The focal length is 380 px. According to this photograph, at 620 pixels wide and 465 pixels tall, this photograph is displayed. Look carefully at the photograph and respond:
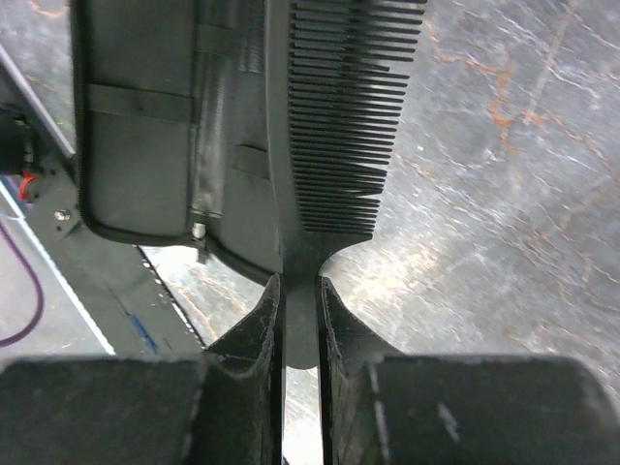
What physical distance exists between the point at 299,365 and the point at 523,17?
21.3cm

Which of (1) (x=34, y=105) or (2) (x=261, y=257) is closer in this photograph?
(2) (x=261, y=257)

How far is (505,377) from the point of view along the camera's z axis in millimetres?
33

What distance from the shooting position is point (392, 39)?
93 millimetres

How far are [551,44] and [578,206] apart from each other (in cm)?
8.8

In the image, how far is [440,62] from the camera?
8.46 inches

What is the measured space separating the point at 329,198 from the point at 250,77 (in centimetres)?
17.9

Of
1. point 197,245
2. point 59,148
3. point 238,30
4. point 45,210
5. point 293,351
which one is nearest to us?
point 293,351

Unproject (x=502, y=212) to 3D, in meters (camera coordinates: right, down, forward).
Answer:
(0.115, -0.012, 0.224)

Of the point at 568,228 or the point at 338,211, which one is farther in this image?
the point at 568,228

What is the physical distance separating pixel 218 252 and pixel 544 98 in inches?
9.43

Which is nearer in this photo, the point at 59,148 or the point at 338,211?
the point at 338,211

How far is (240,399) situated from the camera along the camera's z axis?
0.046m

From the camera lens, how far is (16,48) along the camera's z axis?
1.133ft

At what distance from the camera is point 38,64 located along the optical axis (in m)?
0.340

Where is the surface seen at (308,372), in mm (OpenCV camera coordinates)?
(0, 115, 312)

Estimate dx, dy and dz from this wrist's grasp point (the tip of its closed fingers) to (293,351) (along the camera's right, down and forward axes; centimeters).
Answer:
(-0.5, 3.5, 3.1)

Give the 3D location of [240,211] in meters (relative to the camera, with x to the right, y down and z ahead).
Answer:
(-0.051, -0.016, 0.285)

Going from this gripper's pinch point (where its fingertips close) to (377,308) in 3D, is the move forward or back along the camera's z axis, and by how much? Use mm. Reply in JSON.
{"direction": "forward", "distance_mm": 123}

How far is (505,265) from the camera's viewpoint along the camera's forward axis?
231 millimetres

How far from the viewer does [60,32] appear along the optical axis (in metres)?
0.320

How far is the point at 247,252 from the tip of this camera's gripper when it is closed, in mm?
149

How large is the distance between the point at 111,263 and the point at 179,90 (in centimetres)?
19.1

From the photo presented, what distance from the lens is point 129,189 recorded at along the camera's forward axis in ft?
0.986

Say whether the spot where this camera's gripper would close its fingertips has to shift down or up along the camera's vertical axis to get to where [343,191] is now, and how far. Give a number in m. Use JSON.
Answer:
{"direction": "up", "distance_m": 0.034}

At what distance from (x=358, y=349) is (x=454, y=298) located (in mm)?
190

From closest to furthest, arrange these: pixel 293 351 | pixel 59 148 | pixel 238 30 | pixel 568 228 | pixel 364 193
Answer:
pixel 364 193 < pixel 293 351 < pixel 568 228 < pixel 238 30 < pixel 59 148
